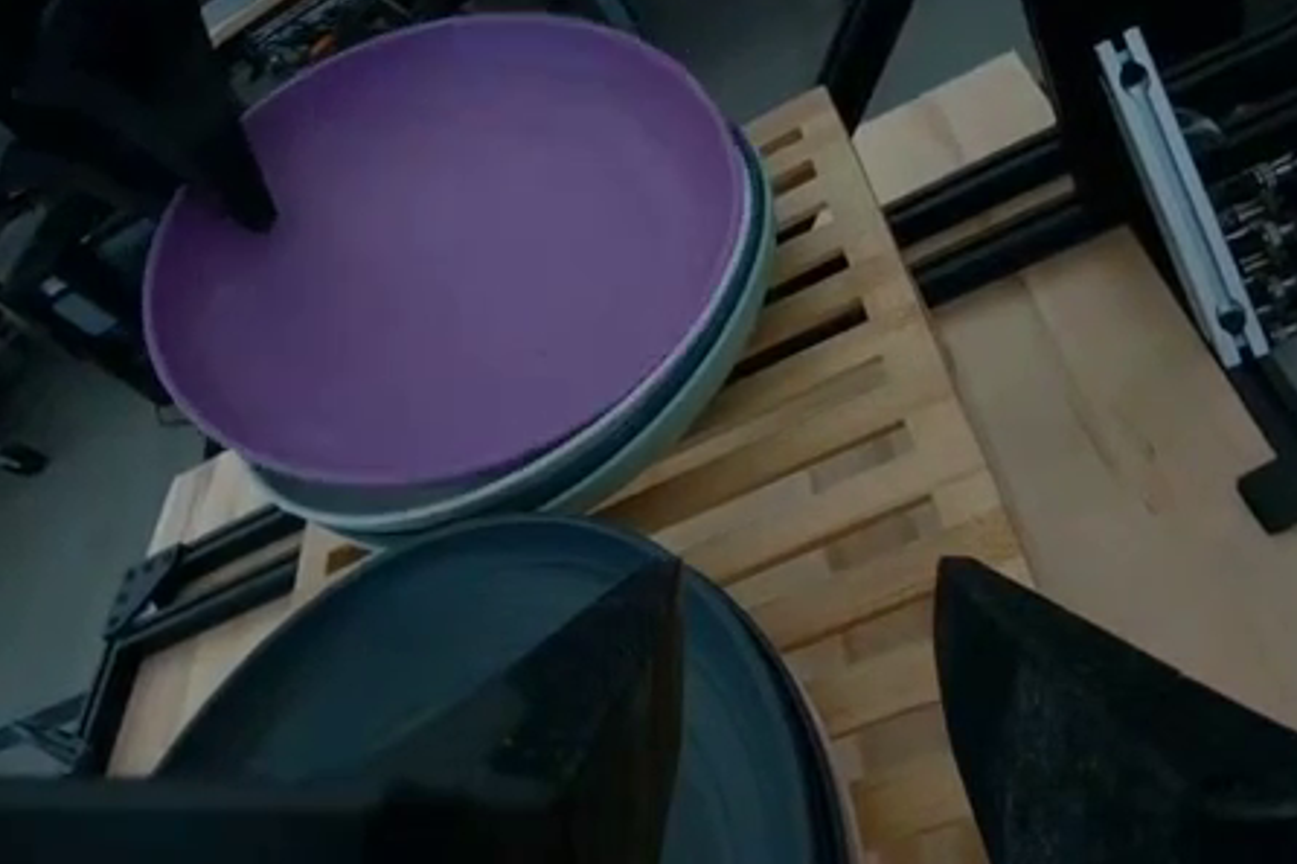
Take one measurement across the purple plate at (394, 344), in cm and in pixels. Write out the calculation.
True size: about 19.7 cm
Opposite edges: (170, 387), (716, 114)
Size in pixels = sqrt((716 - 170)^2 + (387 - 114)^2) = 610 px
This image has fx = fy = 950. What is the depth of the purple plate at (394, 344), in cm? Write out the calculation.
Depth = focal length * true size / size in pixels = 950 * 19.7 / 610 = 30.7 cm
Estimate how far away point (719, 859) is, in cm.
17.4
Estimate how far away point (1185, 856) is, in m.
0.06
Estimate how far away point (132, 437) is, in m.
2.95
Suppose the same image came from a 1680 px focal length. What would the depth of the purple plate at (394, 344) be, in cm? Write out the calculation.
Depth = focal length * true size / size in pixels = 1680 * 19.7 / 610 = 54.3 cm
